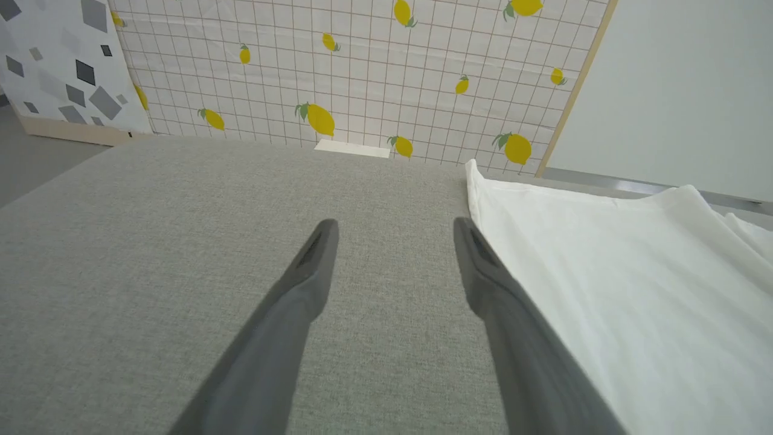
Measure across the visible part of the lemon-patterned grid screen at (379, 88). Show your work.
Real span ≈ 127.6 cm
Edge pixels: (140, 88), (578, 88)
Apparent span = 578 - 140 = 438 px
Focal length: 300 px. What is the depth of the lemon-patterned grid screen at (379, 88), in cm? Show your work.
Depth = focal length * real span / apparent span = 300 * 127.6 / 438 = 87.4 cm
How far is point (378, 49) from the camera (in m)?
0.761
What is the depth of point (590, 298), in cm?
22.3
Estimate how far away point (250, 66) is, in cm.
81.9
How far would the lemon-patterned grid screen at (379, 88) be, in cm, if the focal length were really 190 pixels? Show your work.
Depth = focal length * real span / apparent span = 190 * 127.6 / 438 = 55.4 cm
